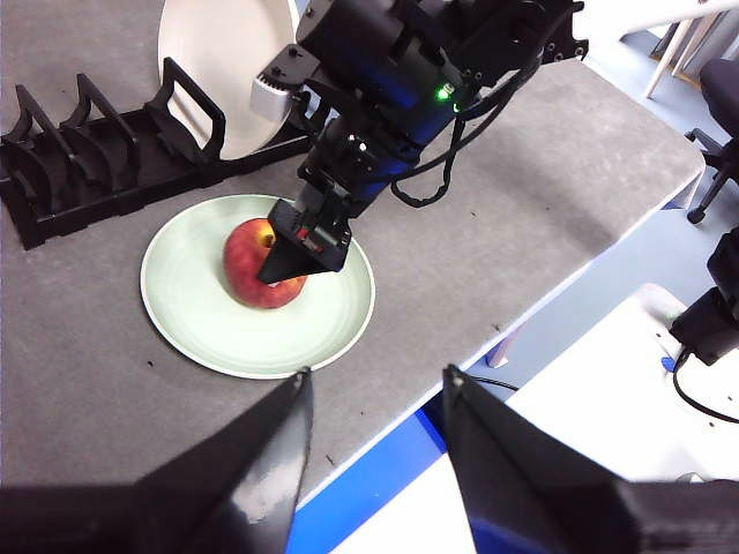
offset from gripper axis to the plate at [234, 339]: left: 4.7 inches, then down: 5.1 inches
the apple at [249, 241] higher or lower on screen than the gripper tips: higher
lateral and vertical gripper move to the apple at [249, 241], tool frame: left: 4.1 inches, then down: 2.0 inches
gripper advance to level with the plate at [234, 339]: 10.9 inches
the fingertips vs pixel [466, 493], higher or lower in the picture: higher
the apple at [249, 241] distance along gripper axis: 11.6 inches
